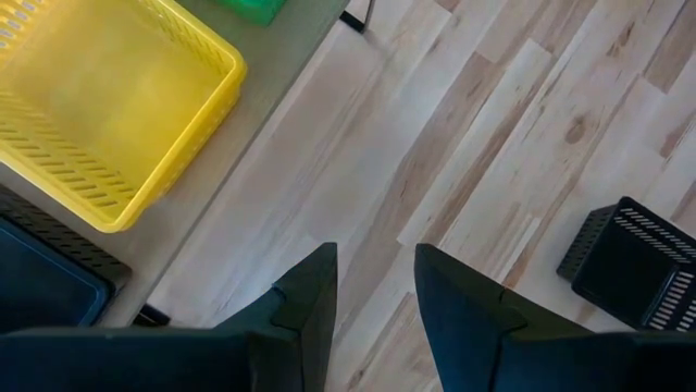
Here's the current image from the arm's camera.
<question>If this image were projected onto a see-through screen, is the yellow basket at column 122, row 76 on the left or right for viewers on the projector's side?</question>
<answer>left</answer>
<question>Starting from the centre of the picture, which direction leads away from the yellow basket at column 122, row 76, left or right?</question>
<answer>right</answer>
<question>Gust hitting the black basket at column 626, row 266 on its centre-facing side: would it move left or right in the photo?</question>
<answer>right</answer>
